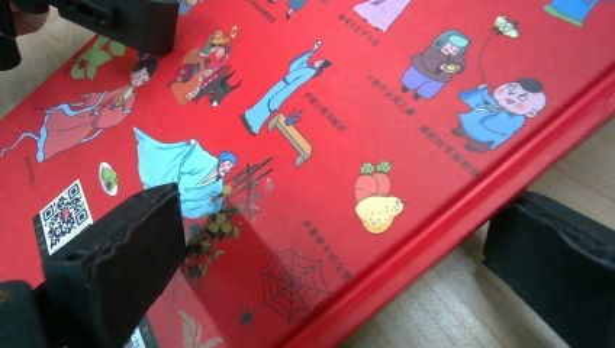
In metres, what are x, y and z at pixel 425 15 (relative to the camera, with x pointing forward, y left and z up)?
(0.090, -0.034, 0.046)

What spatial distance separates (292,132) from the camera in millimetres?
90

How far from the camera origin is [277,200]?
0.084 metres

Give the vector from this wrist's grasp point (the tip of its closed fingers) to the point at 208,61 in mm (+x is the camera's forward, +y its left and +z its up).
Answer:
(2, 45, 47)

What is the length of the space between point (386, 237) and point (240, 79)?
0.226ft

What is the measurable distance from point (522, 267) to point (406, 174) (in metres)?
0.032

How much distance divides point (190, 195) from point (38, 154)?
0.281 ft

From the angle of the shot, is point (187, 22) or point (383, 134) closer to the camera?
point (383, 134)

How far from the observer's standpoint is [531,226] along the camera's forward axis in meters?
0.066

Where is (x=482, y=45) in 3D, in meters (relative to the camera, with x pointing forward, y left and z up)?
(0.081, -0.045, 0.033)

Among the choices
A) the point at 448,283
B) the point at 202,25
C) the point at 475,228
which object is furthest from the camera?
the point at 202,25

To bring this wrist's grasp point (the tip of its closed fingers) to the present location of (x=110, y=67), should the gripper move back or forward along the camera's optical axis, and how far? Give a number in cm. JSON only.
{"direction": "forward", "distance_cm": 2.3}

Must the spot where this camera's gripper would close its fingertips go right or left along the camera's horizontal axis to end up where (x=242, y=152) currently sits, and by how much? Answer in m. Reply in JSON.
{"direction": "left", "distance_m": 0.028}

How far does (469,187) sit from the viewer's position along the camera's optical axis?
0.231 ft

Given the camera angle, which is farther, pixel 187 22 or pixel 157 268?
pixel 187 22

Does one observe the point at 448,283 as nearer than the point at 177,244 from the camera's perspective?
No

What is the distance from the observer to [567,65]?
0.238 ft

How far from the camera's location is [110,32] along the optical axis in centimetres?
11.8

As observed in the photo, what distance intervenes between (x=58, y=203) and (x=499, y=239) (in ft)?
0.460

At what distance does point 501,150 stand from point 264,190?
58 millimetres

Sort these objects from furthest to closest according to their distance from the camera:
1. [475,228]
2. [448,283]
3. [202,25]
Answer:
[202,25] → [448,283] → [475,228]

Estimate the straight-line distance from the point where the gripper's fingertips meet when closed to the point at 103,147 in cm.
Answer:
8.5

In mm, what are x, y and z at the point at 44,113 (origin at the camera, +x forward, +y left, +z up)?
(140, 118, 27)

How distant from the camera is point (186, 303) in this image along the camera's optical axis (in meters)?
0.084

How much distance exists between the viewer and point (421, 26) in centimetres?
8.9

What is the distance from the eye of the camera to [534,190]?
0.358 feet

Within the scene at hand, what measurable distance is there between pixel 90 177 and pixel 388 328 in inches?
4.44
